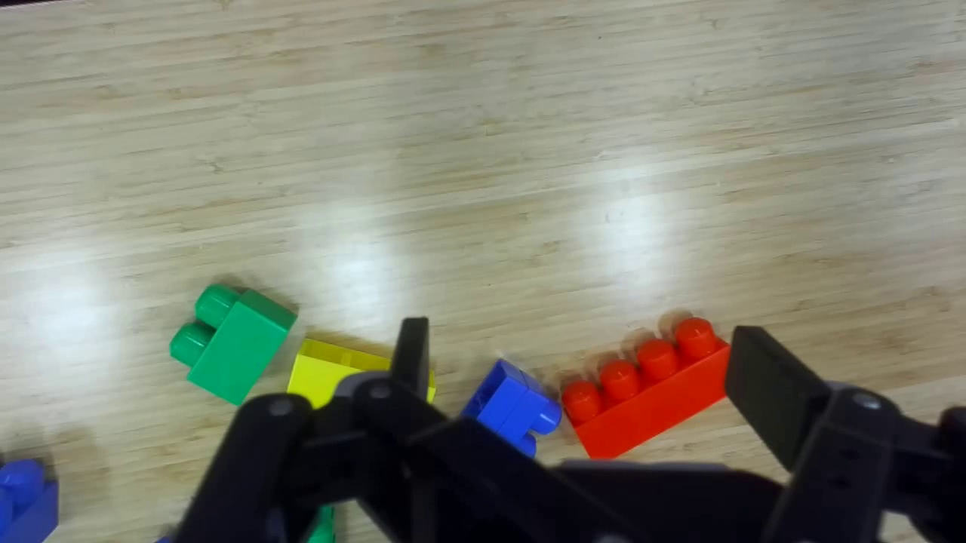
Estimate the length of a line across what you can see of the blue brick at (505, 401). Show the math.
Real size: about 6.3 cm
Endpoints: (480, 385), (552, 431)
Size in the image = sqrt((552 - 480)^2 + (431 - 385)^2) = 85 px
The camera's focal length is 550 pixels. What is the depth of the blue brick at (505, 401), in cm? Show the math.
Distance from the camera = focal length * real size / size in the image = 550 * 6.3 / 85 = 40.8 cm
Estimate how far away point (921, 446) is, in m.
0.111
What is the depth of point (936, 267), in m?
0.451
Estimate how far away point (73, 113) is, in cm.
33.4
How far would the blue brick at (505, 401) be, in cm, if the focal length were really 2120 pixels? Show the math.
Distance from the camera = focal length * real size / size in the image = 2120 * 6.3 / 85 = 157.1 cm
